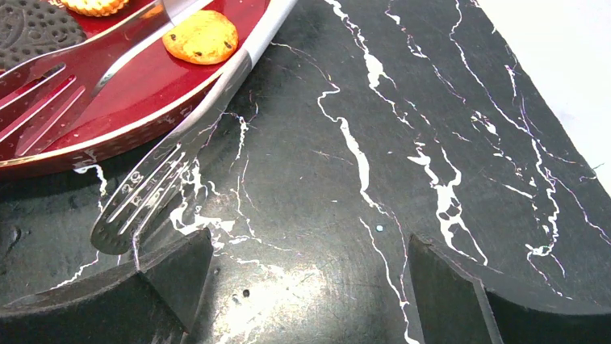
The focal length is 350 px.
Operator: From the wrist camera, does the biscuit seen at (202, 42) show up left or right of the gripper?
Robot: Left
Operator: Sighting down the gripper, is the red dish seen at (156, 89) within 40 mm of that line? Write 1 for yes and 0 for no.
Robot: 0
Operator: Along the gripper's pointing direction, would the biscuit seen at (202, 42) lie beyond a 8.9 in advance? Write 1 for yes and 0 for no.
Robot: 0
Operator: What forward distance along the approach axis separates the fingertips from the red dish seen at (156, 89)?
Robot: ~9.1 cm
